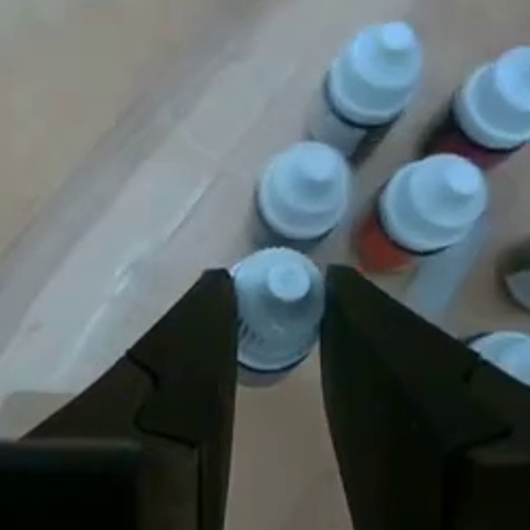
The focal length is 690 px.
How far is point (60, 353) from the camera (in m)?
0.165
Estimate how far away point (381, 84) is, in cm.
14.1
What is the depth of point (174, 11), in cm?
18.9
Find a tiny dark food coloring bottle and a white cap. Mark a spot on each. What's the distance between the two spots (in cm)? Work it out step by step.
Tiny dark food coloring bottle: pixel (370, 80), depth ≈ 14.2 cm
White cap: pixel (509, 101), depth ≈ 13.7 cm
Difference across the image ≈ 2.7 cm
Depth difference = 14.2 - 13.7 = 0.5 cm
Straight-line distance = sqrt(difference across the image^2 + depth difference^2) = sqrt(2.7^2 + 0.5^2) = 2.7 cm
